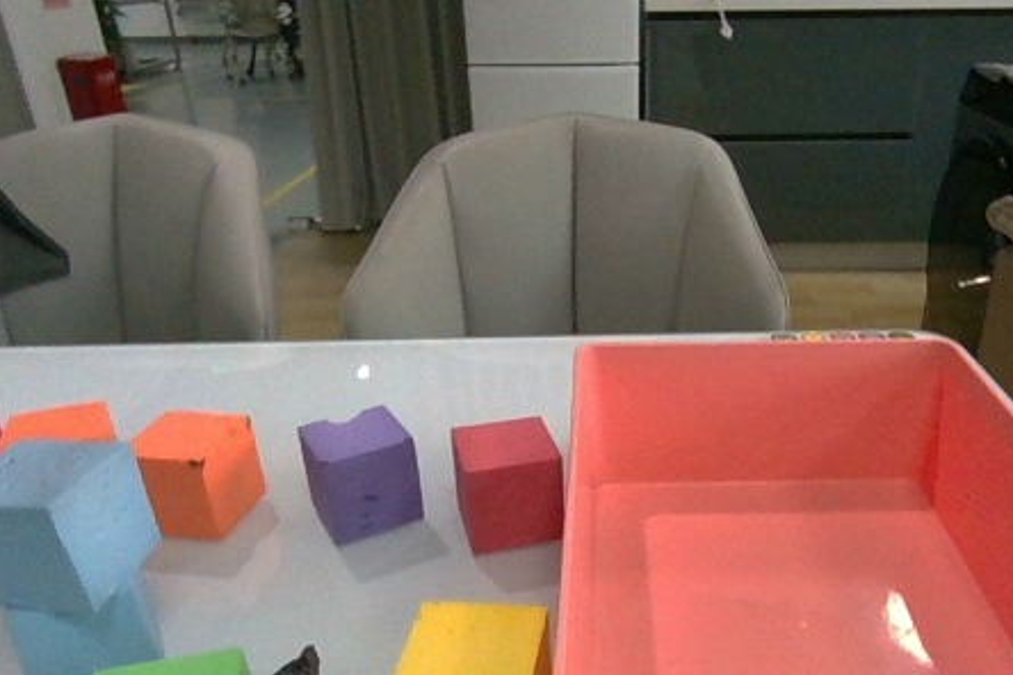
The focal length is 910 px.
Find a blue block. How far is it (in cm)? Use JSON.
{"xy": [53, 530], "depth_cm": 39.0}
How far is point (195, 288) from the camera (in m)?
1.018
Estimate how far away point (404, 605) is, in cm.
52.5
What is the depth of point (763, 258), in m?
0.952
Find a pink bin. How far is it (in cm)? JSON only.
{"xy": [840, 571], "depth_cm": 53.9}
